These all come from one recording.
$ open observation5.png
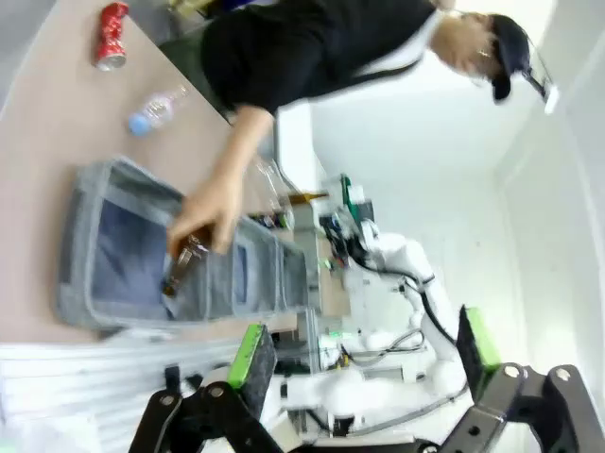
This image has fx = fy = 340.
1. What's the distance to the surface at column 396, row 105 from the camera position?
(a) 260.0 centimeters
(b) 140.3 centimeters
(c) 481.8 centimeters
a
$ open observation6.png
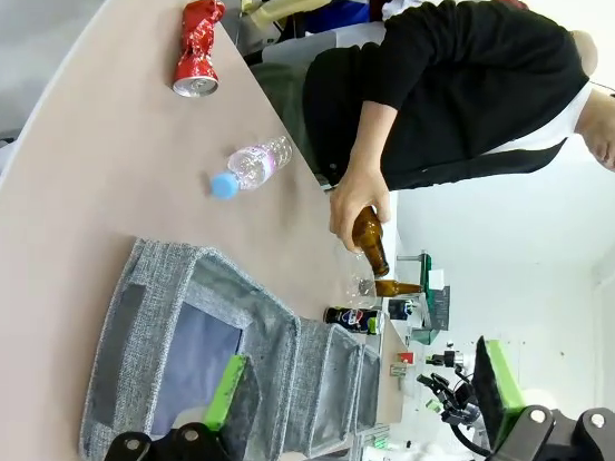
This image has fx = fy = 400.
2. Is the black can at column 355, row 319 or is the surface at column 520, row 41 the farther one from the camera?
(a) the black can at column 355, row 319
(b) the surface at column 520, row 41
a
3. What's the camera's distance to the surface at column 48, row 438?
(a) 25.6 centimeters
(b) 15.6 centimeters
a
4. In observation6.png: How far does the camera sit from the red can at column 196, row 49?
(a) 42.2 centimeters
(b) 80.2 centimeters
a
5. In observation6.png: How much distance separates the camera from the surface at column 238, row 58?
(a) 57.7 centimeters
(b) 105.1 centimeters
a
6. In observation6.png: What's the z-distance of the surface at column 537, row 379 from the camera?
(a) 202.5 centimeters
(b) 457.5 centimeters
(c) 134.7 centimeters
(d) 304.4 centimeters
d
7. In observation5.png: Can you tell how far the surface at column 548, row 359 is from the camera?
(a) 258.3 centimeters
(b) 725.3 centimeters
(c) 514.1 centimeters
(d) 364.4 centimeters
a
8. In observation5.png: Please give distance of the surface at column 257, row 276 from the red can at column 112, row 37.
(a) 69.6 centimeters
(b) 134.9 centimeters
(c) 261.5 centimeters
a
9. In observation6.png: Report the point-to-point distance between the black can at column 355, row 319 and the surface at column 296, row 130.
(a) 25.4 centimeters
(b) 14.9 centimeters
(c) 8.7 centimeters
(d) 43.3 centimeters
d
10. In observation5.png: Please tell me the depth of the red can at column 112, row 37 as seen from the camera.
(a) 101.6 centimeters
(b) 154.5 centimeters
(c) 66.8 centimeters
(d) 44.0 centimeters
d
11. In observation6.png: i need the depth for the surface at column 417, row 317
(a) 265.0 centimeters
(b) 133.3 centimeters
a
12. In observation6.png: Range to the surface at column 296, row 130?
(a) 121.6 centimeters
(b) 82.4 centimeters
b
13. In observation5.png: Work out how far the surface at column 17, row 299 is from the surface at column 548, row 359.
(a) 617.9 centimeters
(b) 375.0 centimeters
b
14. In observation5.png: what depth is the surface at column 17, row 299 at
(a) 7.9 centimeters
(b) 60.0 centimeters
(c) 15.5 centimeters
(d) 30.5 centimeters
d
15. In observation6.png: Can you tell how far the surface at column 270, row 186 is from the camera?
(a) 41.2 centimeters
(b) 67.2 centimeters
b
